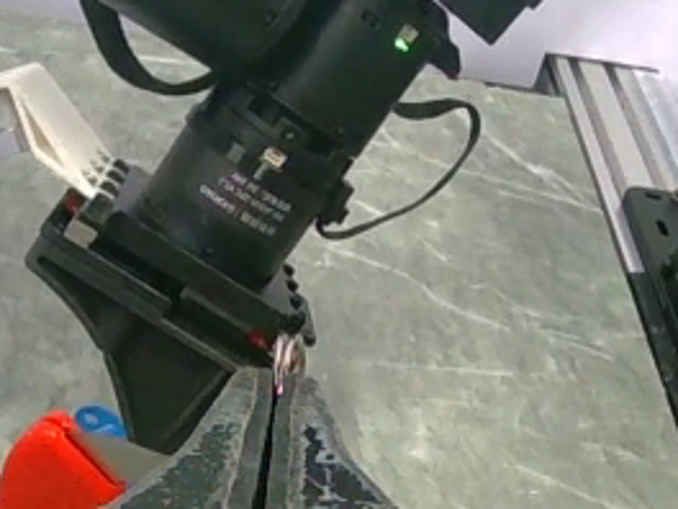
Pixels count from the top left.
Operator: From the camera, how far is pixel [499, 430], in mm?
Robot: About 469 millimetres from the camera.
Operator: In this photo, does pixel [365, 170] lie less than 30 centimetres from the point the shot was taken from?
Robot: No
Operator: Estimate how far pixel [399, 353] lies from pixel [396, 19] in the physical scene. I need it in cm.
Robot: It's about 22.3 centimetres.
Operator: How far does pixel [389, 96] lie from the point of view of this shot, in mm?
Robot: Maybe 326 millimetres.
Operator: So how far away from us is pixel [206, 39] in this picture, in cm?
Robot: About 29.8 centimetres.
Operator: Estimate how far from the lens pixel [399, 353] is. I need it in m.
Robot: Depth: 0.498 metres.
